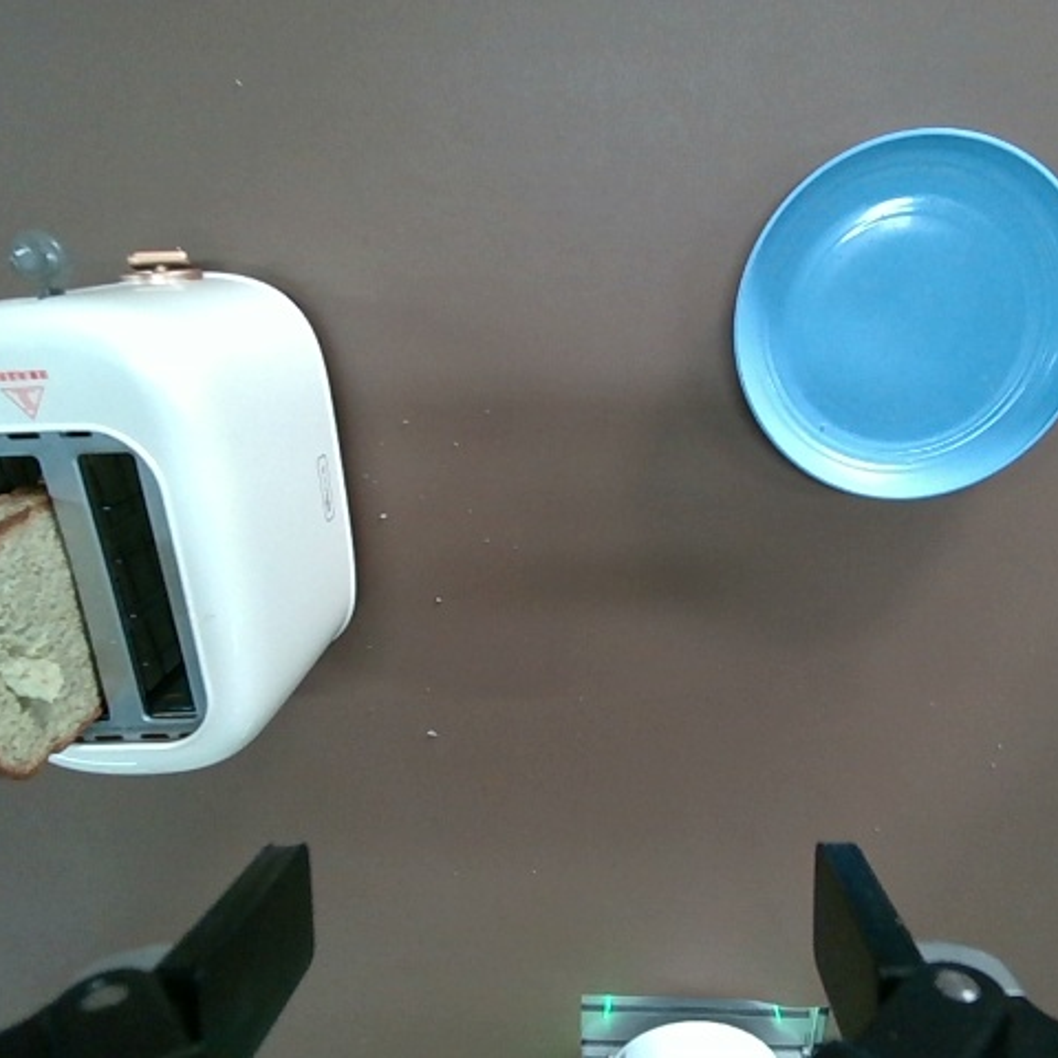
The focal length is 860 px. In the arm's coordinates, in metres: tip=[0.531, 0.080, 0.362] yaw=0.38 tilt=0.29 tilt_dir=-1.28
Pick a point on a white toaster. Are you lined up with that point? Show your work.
White toaster: pixel (239, 486)
Where the gripper would land: (617, 413)
Error right in the image ≈ -0.166 m
Error up in the image ≈ 0.003 m
Image right, in the arm's axes = (cos(yaw), sin(yaw)) = (cos(0.38), sin(0.38)) = (0.929, 0.371)
Image up, in the arm's axes = (-sin(yaw), cos(yaw)) = (-0.371, 0.929)
Move = error right × image right + error up × image up = -0.166 × (0.929, 0.371) + 0.003 × (-0.371, 0.929) = (-0.155, -0.059) m
Target = tip + move = (0.531, 0.080) + (-0.155, -0.059) = (0.376, 0.021) m
Distance to move = √((-0.155)² + (-0.059)²) = 0.166 m
Lined up (within 0.02 m)? 0.166 ≥ 0.02, so no
